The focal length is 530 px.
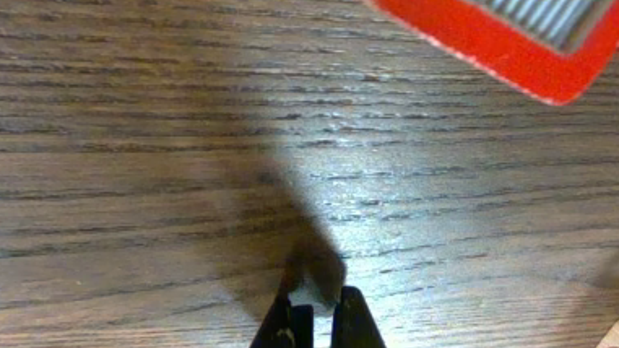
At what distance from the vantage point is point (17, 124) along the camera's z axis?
65 mm

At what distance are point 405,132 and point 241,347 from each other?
0.05 meters

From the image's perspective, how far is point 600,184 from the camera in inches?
4.17

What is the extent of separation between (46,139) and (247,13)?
31 millimetres

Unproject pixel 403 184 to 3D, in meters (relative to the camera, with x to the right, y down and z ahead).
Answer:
(0.016, 0.002, 0.090)

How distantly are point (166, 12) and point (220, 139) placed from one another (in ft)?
0.06

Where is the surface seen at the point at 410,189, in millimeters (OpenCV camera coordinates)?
(17, 2, 91)

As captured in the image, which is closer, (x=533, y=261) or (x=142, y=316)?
(x=142, y=316)

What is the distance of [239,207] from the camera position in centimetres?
8.3

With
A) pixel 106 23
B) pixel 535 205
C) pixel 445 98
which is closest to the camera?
pixel 106 23

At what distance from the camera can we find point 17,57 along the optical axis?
6.0 cm

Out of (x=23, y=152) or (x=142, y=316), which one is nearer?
(x=23, y=152)

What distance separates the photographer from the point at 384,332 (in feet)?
0.37

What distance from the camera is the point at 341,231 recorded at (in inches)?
3.63

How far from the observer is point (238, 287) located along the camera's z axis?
9.3 centimetres

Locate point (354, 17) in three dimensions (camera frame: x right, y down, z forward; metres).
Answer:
(0.006, -0.021, 0.070)

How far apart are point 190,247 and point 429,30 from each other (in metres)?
0.06

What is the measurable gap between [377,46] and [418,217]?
0.116 ft

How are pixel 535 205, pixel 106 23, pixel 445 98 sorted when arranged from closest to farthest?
pixel 106 23
pixel 445 98
pixel 535 205

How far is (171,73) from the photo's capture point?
0.220 feet

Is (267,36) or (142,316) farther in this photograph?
(142,316)

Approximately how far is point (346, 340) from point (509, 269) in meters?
0.05

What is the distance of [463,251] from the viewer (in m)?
0.10
